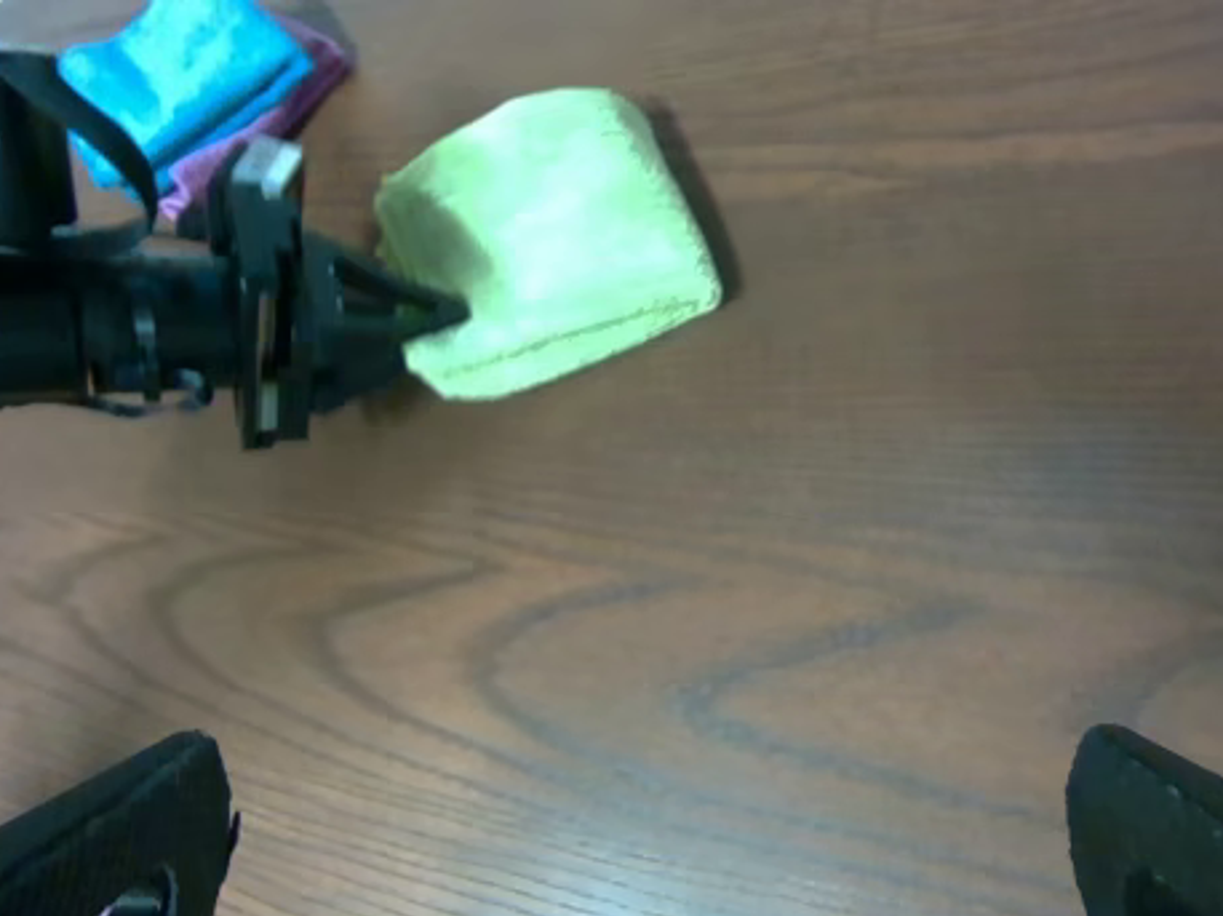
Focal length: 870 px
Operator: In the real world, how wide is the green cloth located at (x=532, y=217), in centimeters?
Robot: 11.9 centimeters
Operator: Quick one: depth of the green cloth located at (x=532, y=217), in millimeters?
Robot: 389 millimeters
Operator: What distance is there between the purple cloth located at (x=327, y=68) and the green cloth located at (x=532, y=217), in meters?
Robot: 0.267 meters
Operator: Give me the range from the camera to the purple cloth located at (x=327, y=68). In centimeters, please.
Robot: 55.3 centimeters
